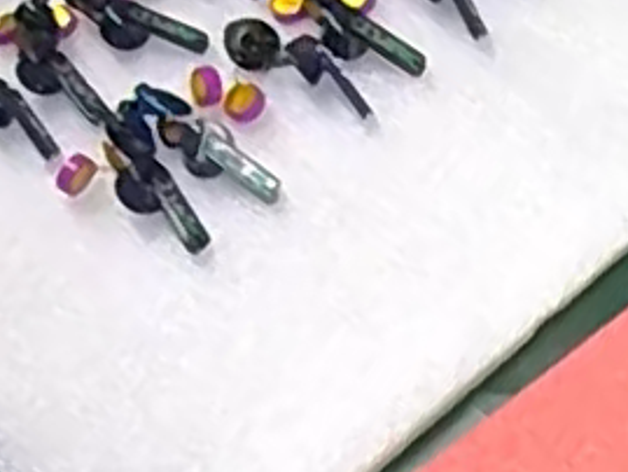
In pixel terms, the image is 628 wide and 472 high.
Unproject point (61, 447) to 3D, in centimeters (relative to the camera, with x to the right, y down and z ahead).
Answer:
(-6.4, 5.3, 35.2)

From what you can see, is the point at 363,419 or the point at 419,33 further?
the point at 419,33

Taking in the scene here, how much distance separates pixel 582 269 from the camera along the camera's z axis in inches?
13.54

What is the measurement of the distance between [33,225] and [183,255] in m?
0.048

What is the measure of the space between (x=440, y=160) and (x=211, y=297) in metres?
0.074

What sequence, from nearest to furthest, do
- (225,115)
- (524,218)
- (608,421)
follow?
1. (608,421)
2. (524,218)
3. (225,115)

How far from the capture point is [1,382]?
1.193ft

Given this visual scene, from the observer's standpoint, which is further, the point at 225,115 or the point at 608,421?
the point at 225,115

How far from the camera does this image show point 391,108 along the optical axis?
15.10 inches

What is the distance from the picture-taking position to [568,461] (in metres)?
0.315

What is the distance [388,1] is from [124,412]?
14.8 centimetres

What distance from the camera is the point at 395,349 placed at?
1.125 feet

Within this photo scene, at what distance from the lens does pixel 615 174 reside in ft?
1.166

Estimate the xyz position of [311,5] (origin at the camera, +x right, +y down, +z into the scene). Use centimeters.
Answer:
(-0.1, -7.1, 40.0)

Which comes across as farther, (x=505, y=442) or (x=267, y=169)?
(x=267, y=169)

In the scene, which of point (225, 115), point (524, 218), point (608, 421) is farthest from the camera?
point (225, 115)

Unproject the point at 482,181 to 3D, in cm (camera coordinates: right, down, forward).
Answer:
(4.7, -1.5, 36.4)

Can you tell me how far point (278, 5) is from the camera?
1.347 feet

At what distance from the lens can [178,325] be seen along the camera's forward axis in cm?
36.2

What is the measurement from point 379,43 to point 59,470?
149 mm

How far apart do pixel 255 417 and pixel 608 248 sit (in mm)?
102

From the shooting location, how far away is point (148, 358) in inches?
14.14

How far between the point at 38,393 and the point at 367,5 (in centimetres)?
14.9
